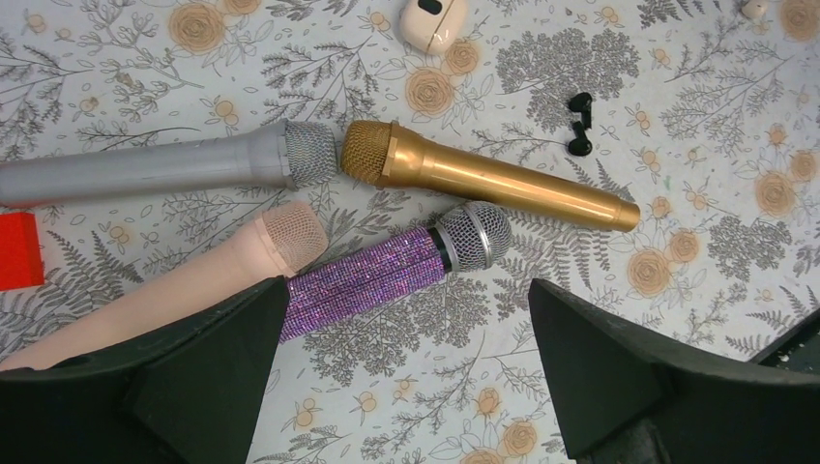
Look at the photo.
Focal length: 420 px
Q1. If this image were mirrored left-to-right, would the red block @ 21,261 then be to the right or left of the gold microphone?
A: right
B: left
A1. A

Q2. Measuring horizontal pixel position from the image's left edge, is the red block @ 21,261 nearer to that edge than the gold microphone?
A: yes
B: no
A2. A

